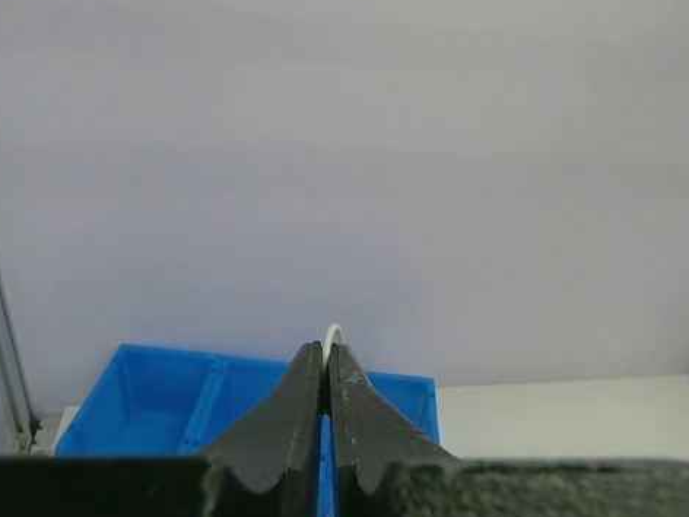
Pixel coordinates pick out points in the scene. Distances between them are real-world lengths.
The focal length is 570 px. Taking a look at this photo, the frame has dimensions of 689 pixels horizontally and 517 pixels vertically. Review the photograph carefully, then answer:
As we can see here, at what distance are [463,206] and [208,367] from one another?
0.428 meters

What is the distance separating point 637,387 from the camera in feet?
3.322

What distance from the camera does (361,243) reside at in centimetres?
81.0

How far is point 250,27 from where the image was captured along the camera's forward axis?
25.68 inches

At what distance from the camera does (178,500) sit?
3.2 cm

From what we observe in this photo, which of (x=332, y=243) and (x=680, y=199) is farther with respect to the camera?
(x=680, y=199)

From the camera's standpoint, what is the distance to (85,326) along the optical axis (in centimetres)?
79.5

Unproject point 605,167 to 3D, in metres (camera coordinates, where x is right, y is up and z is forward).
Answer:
(0.367, 0.128, 0.821)

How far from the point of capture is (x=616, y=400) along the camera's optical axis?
38.50 inches

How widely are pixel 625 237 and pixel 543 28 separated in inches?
14.07

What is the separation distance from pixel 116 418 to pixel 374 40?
603 millimetres

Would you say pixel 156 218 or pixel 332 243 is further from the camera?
pixel 332 243

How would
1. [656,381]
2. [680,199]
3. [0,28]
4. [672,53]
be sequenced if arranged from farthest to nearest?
[656,381] → [680,199] → [672,53] → [0,28]

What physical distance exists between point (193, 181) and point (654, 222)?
685mm

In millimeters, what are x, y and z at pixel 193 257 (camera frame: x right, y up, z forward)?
(-206, 1, 776)

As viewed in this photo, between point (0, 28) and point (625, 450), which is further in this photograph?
point (625, 450)

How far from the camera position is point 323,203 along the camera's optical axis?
772 millimetres

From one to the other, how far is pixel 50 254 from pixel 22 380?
0.214 meters

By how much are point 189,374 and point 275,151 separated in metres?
0.346

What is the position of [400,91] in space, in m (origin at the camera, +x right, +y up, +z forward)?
(0.069, 0.205, 0.718)

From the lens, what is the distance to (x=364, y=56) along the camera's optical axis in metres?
0.690

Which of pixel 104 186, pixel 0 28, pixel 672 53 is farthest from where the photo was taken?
pixel 672 53

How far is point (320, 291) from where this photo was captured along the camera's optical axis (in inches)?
32.98
